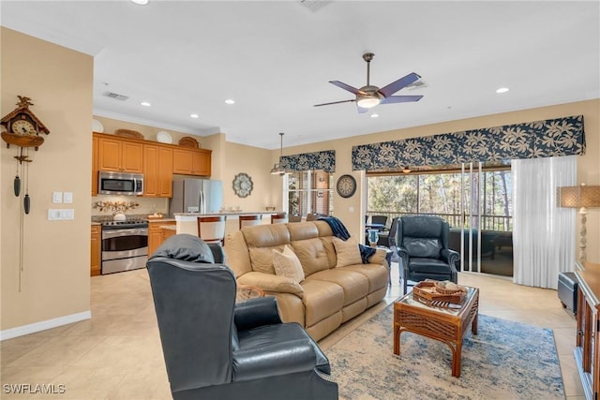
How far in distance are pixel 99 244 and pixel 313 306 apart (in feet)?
13.6

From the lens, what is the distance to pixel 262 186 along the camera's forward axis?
317 inches

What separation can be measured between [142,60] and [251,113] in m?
2.19

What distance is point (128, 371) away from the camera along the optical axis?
217cm

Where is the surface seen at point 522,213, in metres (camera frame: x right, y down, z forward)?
(3.50, 0.21, 4.56)

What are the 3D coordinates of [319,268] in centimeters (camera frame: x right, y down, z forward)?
(22, 80, 337)

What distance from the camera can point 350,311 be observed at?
299cm

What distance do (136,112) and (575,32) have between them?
6.12m

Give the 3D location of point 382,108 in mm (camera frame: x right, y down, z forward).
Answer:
(1374, -1521, 4797)

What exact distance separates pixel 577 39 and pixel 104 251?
6.68 meters

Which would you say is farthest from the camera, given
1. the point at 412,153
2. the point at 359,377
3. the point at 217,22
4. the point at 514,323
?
the point at 412,153

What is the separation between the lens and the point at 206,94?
4340 mm

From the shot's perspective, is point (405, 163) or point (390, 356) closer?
point (390, 356)

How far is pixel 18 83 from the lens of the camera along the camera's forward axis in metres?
2.67

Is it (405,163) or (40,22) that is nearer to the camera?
(40,22)

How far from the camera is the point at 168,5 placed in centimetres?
236

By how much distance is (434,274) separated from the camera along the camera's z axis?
147 inches

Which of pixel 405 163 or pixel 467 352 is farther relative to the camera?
pixel 405 163

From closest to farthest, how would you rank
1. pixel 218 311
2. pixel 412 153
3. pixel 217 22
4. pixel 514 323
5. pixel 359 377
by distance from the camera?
pixel 218 311, pixel 359 377, pixel 217 22, pixel 514 323, pixel 412 153

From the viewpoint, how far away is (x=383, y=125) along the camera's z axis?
229 inches

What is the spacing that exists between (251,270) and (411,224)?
2624 mm

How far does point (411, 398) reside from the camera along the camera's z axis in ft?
6.31

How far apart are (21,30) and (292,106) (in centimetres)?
326
